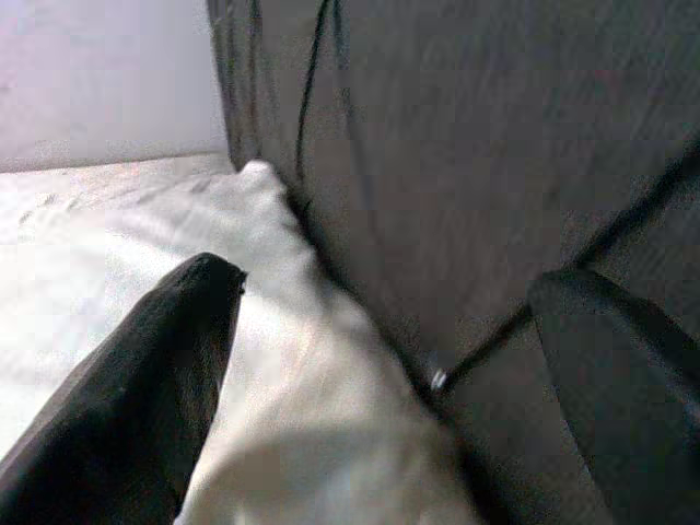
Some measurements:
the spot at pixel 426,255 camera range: 19.8 centimetres
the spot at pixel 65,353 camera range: 21.7 centimetres
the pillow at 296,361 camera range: 15.7 centimetres
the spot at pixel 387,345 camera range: 25.4 centimetres
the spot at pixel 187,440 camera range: 7.4 centimetres
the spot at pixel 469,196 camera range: 16.0 centimetres
